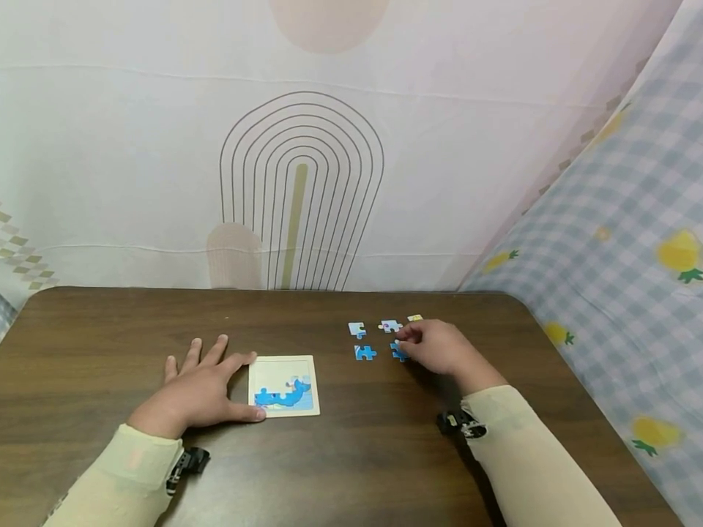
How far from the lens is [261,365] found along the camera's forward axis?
0.572 meters

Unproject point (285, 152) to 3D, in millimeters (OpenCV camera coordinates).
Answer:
(-93, -174, 487)

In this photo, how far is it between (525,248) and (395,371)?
0.400 metres

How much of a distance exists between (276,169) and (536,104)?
0.369m

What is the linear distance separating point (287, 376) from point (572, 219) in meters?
0.621

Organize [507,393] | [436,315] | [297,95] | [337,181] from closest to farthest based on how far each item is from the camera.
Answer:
[297,95]
[507,393]
[337,181]
[436,315]

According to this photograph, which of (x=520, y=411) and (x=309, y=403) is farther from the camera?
(x=309, y=403)

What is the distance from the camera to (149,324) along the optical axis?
22.89 inches

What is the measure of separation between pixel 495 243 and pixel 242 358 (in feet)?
1.744

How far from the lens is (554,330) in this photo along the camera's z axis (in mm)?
785

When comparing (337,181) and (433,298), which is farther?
(433,298)

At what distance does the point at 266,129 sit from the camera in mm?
455

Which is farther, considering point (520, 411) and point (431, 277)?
point (431, 277)

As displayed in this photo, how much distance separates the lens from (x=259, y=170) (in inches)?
19.58

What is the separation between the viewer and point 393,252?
67.5cm

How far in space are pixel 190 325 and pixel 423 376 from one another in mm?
427

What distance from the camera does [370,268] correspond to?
0.703 metres

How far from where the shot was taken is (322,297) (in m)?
0.725

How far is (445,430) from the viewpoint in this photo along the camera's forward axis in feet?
1.835

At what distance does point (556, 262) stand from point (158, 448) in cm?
78.3

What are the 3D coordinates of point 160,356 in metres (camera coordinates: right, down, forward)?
(-0.313, 0.169, 0.540)

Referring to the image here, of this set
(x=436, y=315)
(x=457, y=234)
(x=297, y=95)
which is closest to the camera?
(x=297, y=95)

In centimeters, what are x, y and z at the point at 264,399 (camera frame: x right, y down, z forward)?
(-13.6, 23.5, 53.1)
